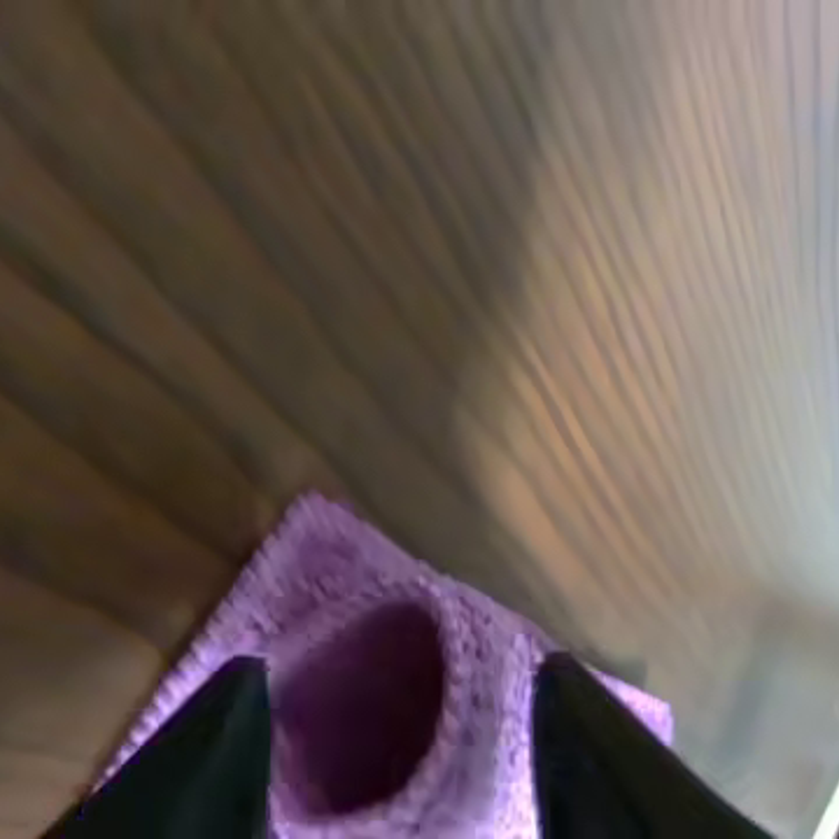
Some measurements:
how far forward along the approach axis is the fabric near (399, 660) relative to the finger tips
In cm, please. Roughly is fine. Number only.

2

